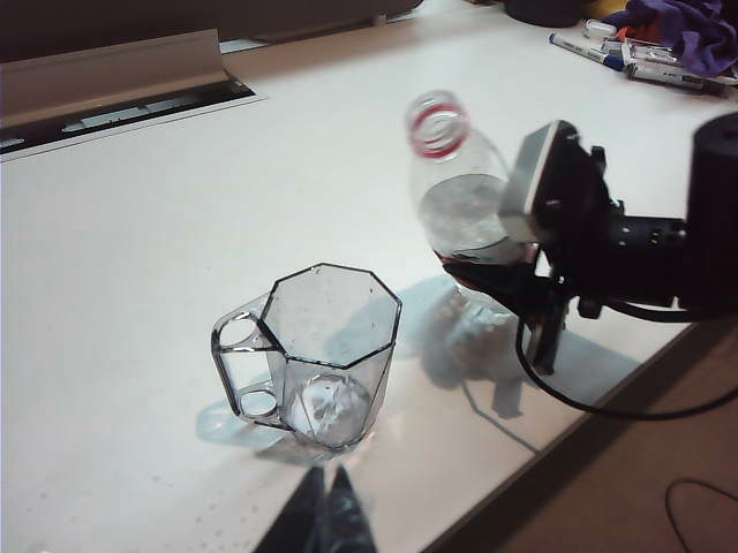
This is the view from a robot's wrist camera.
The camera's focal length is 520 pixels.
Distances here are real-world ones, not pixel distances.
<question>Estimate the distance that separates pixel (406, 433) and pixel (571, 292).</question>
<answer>14.5 cm</answer>
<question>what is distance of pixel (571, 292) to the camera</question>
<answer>33.8 cm</answer>
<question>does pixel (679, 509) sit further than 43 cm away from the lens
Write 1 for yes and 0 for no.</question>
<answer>1</answer>
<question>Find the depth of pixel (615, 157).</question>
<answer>66.1 cm</answer>
